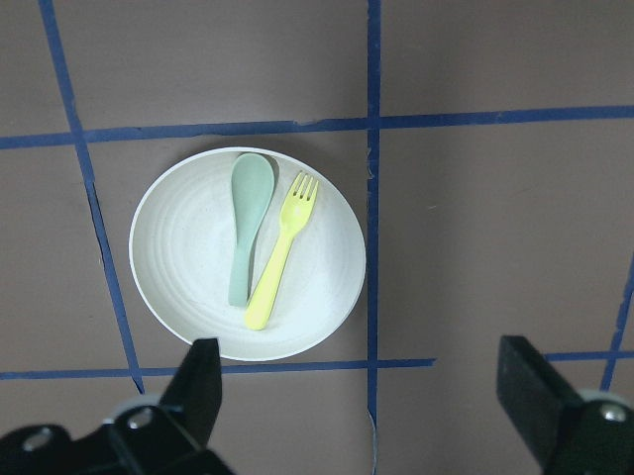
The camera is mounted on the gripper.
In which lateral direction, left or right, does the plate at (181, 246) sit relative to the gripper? left
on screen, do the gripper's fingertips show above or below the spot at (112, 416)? above
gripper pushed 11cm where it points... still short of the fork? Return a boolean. true
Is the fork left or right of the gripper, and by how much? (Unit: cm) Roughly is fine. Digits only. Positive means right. -4
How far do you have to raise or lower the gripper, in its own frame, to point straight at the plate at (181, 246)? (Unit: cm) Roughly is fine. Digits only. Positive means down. 2
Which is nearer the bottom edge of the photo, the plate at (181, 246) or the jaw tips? the jaw tips
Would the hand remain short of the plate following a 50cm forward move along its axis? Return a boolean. false
